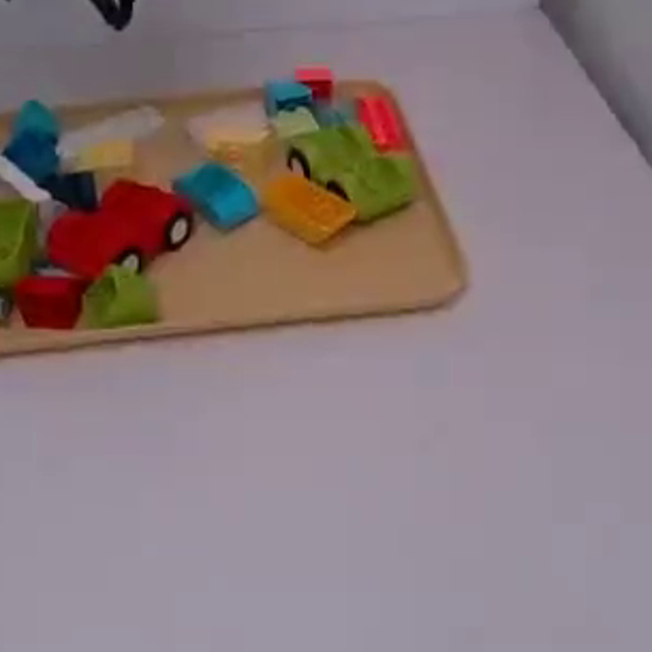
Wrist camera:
Query: how wide is the green block @ (122, 300), more than 30 mm? Reply YES or NO.
Result: YES
Query: Which would the camera see as farther away: the green car @ (336, 157) or the green block @ (122, 300)? Reply in plain English.
Result: Between the green car @ (336, 157) and the green block @ (122, 300), the object deeper in the scene is the green car.
Query: camera to the blue block @ (208, 184) distance pls
Report lengths in mm. Reply in plain English.
Result: The blue block @ (208, 184) is at a depth of 594 mm.
